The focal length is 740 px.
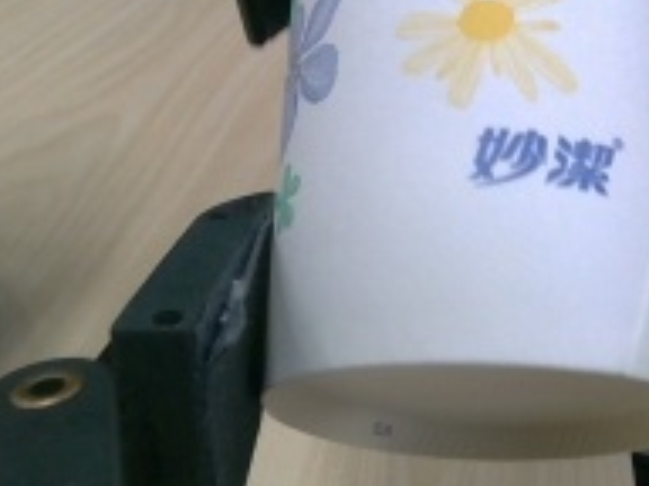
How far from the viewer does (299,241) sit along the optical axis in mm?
82

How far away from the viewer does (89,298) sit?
0.257m

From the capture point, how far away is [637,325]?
7.1 centimetres

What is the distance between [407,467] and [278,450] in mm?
40

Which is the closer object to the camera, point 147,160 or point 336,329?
point 336,329

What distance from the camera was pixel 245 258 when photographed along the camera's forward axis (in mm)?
85

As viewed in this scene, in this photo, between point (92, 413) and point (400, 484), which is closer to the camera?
point (92, 413)

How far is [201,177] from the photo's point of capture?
1.061ft

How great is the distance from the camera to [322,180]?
0.262 ft

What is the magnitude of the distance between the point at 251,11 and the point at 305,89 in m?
0.054

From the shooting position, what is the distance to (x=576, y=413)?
8.3cm

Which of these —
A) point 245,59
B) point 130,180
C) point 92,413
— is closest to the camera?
point 92,413

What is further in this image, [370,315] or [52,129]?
[52,129]

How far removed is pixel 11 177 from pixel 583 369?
272mm

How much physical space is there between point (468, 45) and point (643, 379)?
3.8 cm

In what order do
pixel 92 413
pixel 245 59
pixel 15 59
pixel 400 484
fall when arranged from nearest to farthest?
pixel 92 413, pixel 400 484, pixel 15 59, pixel 245 59

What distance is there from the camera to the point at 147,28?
16.60 inches

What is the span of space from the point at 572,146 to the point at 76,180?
10.37 inches

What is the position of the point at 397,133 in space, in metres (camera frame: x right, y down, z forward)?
(0.008, -0.011, 0.075)

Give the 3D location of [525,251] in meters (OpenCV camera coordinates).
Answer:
(0.020, 0.001, 0.070)

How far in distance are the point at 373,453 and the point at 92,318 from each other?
101 mm

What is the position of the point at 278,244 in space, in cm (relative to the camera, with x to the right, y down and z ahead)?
(-0.5, 0.0, 8.6)

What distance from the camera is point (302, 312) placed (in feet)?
0.260
